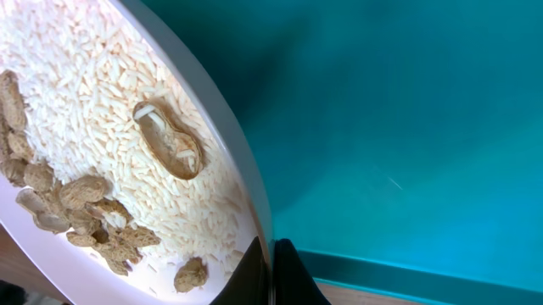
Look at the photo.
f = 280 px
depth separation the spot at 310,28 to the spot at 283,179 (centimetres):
5.1
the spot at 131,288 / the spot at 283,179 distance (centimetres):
11.5
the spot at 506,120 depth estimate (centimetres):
14.0
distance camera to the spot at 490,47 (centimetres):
12.9
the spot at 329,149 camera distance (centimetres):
18.1
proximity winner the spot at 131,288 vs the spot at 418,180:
spot at 131,288
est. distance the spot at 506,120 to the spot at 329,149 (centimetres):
9.4
